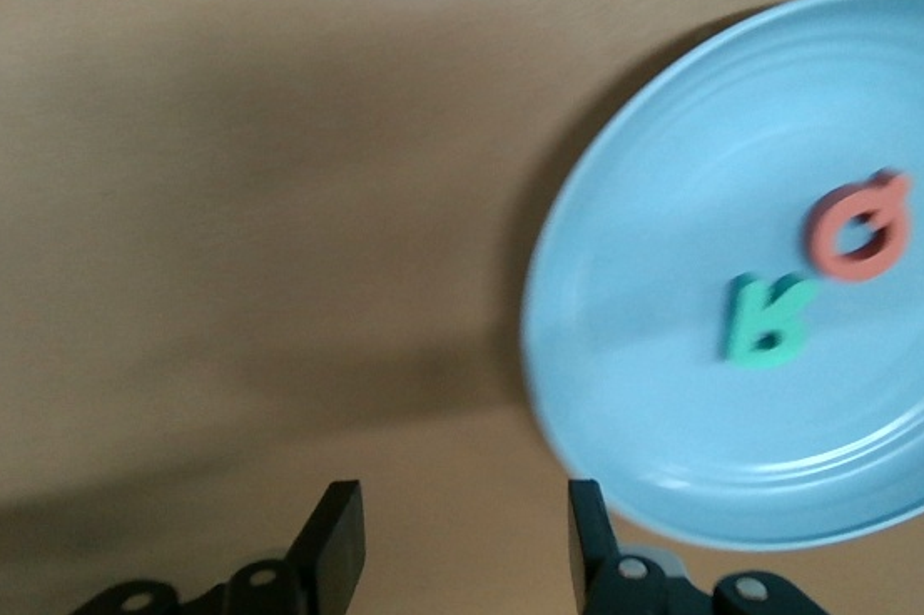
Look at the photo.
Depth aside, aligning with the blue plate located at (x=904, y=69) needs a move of 13.1 cm right and 11.7 cm up.
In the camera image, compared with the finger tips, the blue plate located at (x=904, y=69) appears higher.
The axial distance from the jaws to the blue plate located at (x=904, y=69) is 4.2 cm.
